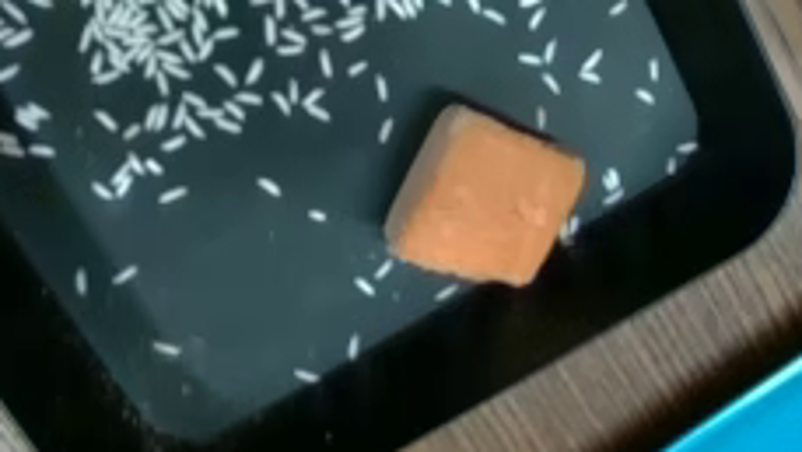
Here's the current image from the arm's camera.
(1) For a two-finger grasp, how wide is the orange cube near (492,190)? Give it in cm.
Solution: 3.9 cm.
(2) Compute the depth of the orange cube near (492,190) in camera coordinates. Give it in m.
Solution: 0.273 m.
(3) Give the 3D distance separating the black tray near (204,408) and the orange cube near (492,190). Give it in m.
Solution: 0.096 m.
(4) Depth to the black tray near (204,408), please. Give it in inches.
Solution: 11.5 in.
